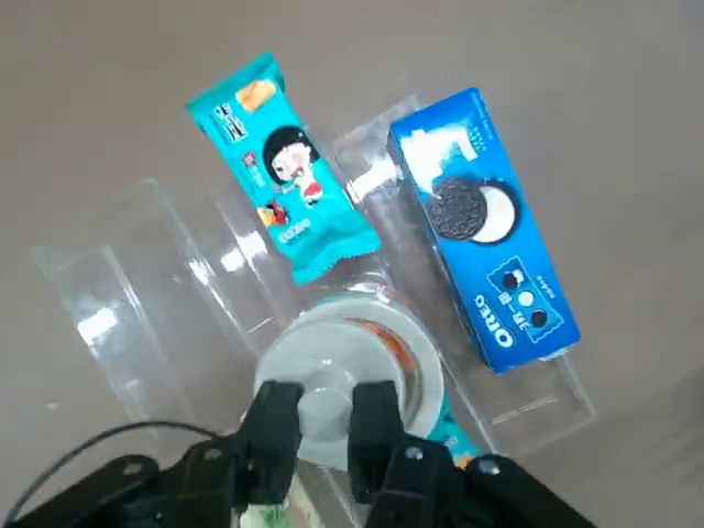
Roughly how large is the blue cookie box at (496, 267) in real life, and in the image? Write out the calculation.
Actual size ≈ 17.3 cm
Edges: (429, 106), (535, 359)
Size in pixels = √((535 − 429)² + (359 − 106)²) = 274 px
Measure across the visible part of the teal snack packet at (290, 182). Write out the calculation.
Actual size ≈ 11.7 cm
Edges: (228, 78), (337, 260)
Size in pixels = √((337 − 228)² + (260 − 78)²) = 212 px
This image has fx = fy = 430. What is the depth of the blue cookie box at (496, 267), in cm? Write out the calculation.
Depth = focal length × actual size ÷ size in pixels = 430 × 17.3 ÷ 274 = 27.1 cm
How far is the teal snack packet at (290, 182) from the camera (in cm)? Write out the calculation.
Depth = focal length × actual size ÷ size in pixels = 430 × 11.7 ÷ 212 = 23.7 cm
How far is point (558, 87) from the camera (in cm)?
34.1
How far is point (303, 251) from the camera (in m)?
0.24
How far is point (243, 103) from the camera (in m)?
0.23
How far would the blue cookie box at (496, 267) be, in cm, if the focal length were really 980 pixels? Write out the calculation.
Depth = focal length × actual size ÷ size in pixels = 980 × 17.3 ÷ 274 = 61.9 cm
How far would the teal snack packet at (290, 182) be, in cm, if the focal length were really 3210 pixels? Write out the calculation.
Depth = focal length × actual size ÷ size in pixels = 3210 × 11.7 ÷ 212 = 177.2 cm
